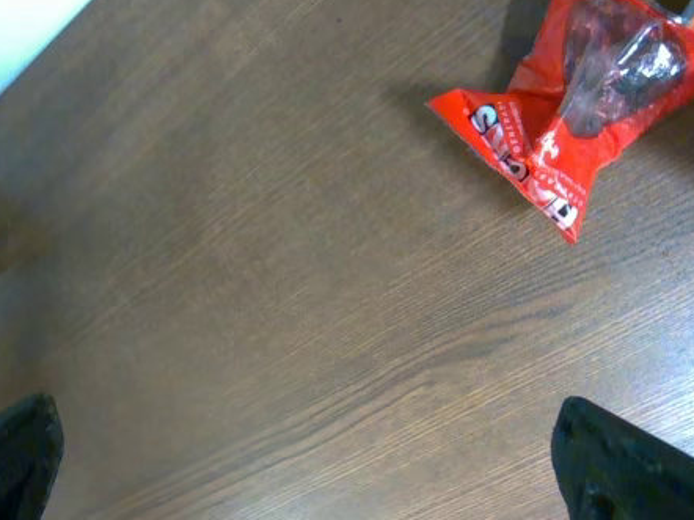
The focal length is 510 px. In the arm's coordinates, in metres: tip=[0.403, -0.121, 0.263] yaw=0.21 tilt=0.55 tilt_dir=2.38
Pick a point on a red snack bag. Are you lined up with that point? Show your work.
Red snack bag: at (617, 65)
Going straight down, the gripper lands at: (436, 295)
Offset right in the image ≈ 0.103 m
Offset up in the image ≈ 0.136 m
Image right, in the arm's axes = (cos(yaw), sin(yaw)) = (cos(0.21), sin(0.21)) = (0.978, 0.208)
Image up, in the arm's axes = (-sin(yaw), cos(yaw)) = (-0.208, 0.978)
Move = offset right × image right + offset up × image up = 0.103 × (0.978, 0.208) + 0.136 × (-0.208, 0.978) = (0.072, 0.154) m
Target = tip + move = (0.403, -0.121) + (0.072, 0.154) = (0.475, 0.033) m
Distance to move = √(0.072² + 0.154²) = 0.170 m
Lined up (within 0.02 m)? 0.170 ≥ 0.02, so no
